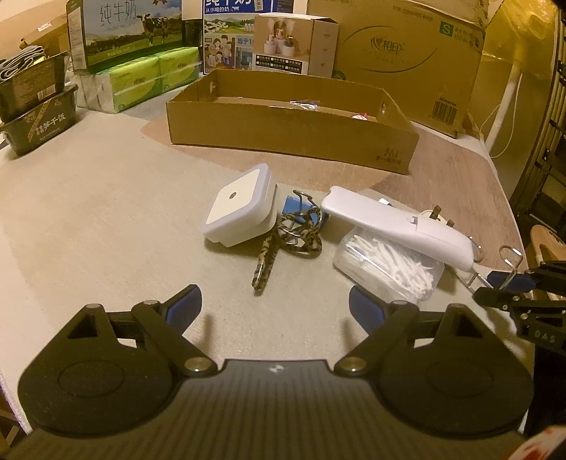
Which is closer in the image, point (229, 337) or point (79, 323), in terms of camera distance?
point (79, 323)

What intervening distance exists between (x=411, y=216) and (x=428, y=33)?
46.1 centimetres

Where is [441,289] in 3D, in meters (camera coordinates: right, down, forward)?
(0.156, 0.062, 0.208)

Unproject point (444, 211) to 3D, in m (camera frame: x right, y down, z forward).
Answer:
(0.217, -0.016, 0.290)

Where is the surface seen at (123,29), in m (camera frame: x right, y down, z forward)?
(-0.336, -0.428, 0.387)

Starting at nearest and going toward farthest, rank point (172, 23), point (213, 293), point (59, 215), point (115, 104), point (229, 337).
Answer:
point (229, 337) < point (213, 293) < point (59, 215) < point (115, 104) < point (172, 23)

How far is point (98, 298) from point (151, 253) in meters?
0.06

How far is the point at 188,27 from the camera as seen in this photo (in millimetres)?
561

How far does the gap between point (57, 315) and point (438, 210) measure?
0.37 metres

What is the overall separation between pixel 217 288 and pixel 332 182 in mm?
187

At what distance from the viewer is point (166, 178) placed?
0.29 m

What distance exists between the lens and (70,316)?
15.7cm

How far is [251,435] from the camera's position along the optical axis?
3.8 cm

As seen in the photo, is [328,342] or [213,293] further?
[213,293]

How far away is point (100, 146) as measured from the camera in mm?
347

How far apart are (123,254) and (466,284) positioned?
33.4cm

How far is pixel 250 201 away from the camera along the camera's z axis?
195 mm

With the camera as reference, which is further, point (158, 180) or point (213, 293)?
point (158, 180)

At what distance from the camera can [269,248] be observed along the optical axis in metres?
0.21

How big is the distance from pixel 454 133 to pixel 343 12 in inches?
14.53

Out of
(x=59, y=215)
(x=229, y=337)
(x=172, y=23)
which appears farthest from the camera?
(x=172, y=23)

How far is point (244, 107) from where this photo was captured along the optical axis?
0.30m

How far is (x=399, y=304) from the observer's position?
0.10 m
